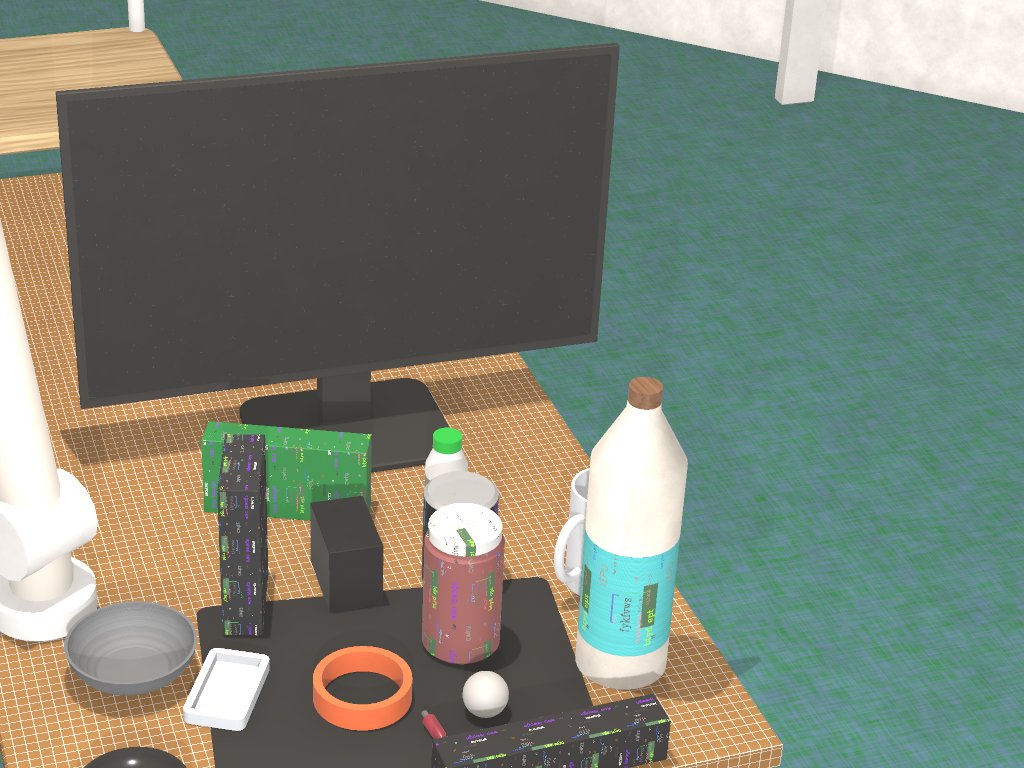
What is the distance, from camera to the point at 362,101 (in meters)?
2.084

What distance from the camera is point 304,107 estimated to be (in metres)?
2.067

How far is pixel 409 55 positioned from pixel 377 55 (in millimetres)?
75

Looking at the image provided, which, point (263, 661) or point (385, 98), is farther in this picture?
point (385, 98)

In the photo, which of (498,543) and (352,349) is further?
(352,349)

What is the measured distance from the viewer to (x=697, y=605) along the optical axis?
10.047ft

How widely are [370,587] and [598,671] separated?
246 mm

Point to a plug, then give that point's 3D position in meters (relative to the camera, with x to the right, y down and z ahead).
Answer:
(433, 725), at (-0.071, 0.311, 1.865)

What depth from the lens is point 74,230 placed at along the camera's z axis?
2.057 meters

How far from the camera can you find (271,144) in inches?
81.76

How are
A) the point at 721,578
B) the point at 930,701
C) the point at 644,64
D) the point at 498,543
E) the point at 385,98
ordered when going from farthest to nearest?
the point at 644,64 > the point at 721,578 > the point at 930,701 > the point at 385,98 > the point at 498,543

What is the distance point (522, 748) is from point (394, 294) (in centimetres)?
60.9

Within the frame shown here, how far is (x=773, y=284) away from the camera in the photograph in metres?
3.929

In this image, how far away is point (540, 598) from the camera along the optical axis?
6.733ft

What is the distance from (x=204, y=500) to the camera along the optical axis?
2.145 metres

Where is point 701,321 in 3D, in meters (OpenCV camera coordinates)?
(0.351, -0.116, 3.794)

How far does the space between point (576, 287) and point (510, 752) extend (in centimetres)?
66.3

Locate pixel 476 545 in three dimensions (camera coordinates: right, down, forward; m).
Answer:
(-0.033, 0.149, 1.885)
